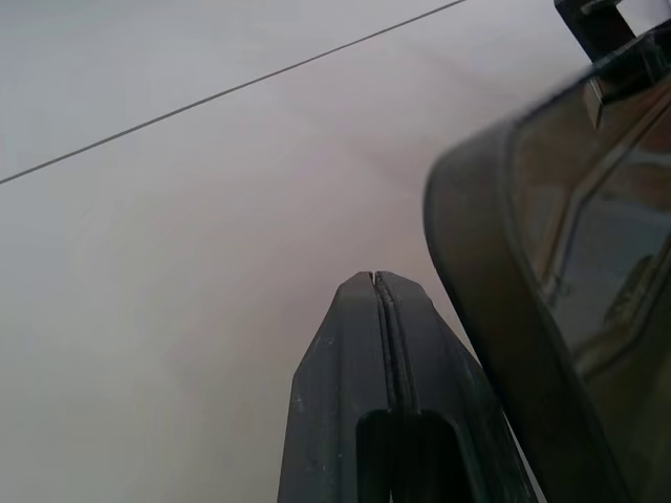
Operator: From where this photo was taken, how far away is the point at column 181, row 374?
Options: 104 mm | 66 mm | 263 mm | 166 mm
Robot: 104 mm
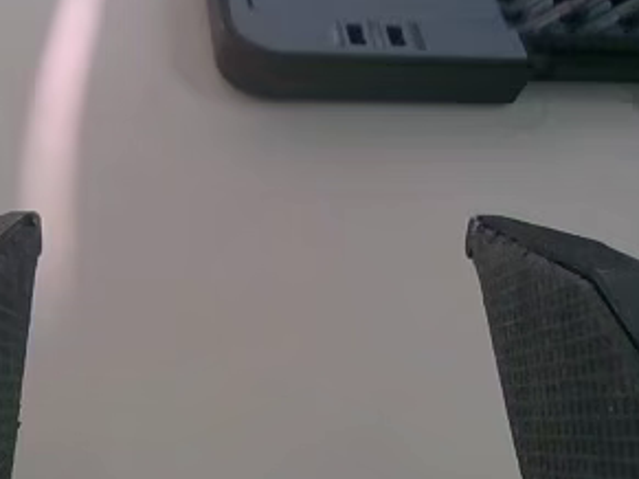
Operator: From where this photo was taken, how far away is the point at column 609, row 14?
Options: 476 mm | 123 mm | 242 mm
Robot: 242 mm
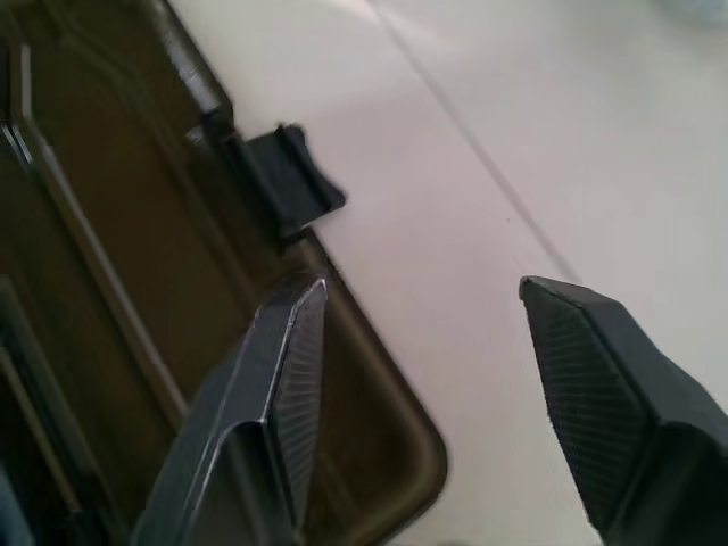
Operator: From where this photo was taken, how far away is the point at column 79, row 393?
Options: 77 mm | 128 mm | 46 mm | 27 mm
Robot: 128 mm
